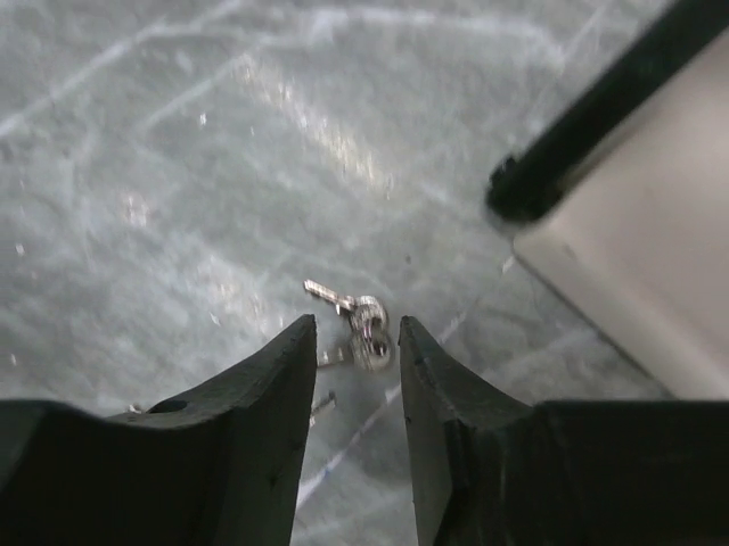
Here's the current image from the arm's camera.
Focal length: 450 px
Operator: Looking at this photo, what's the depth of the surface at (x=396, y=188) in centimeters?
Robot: That's 17.0cm.
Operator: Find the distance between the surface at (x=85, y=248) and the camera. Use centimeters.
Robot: It's about 17.5cm away.
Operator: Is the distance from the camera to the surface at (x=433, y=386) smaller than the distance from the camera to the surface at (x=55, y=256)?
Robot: Yes
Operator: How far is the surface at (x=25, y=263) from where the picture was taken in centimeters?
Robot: Roughly 17.6cm from the viewpoint.
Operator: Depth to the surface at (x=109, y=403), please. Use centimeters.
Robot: Roughly 17.7cm.
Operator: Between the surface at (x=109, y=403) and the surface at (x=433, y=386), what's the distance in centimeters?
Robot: The distance is about 15.1cm.
